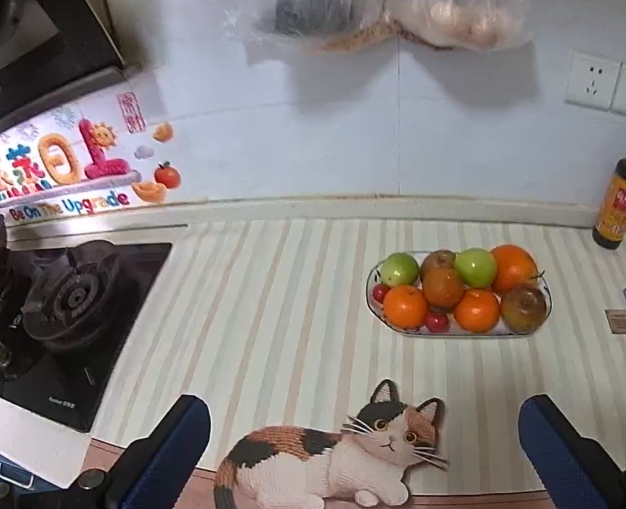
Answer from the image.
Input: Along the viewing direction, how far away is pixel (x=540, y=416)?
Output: Around 0.087m.
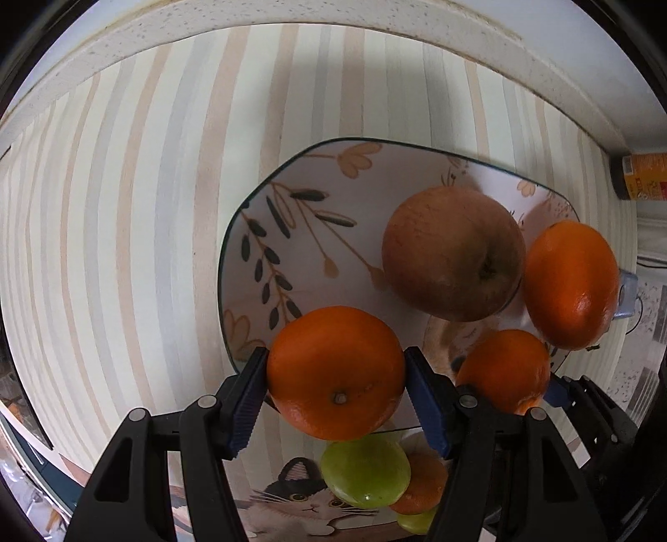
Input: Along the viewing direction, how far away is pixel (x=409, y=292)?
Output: Around 0.102m.
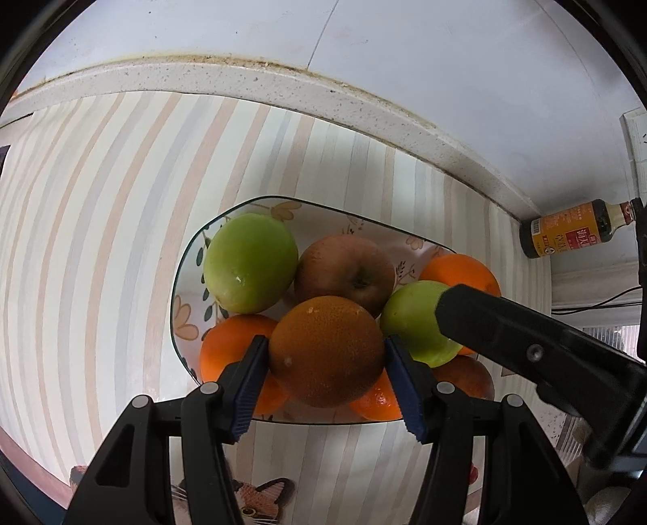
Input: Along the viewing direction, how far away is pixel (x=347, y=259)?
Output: Around 0.134m.
